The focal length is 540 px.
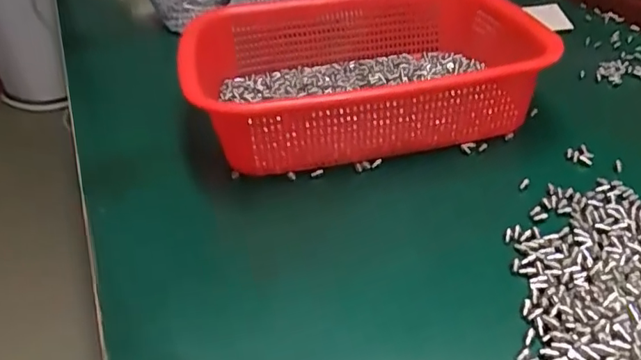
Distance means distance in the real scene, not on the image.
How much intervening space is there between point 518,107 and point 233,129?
0.722ft

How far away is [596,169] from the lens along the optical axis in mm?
389

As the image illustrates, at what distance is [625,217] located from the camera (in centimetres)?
34.0

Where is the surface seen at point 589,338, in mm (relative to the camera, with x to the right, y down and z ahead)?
(133, 78, 261)

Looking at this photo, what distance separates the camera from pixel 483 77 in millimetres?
369

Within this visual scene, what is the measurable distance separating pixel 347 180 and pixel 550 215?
0.491ft

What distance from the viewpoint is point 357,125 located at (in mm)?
385

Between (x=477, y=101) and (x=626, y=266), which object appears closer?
(x=626, y=266)

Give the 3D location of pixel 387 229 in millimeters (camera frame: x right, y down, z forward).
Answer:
(55, 41, 442)

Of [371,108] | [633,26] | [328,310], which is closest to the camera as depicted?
[371,108]

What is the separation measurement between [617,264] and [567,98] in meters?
0.214

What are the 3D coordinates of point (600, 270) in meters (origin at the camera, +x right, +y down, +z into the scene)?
(0.160, 0.052, 0.302)

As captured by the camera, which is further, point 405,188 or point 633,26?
point 633,26

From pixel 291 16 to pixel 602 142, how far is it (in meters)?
0.308

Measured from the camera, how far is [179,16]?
68.8 centimetres

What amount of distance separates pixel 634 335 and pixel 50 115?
8.335 ft

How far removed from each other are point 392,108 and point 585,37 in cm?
31.7

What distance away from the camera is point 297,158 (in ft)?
1.329

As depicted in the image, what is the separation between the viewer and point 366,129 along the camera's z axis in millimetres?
391

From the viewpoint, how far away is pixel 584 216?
1.131 ft

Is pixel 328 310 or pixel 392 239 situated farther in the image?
pixel 328 310

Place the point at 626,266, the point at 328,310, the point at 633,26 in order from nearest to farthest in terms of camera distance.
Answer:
the point at 626,266 < the point at 328,310 < the point at 633,26

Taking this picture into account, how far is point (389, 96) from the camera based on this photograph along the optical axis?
14.48 inches
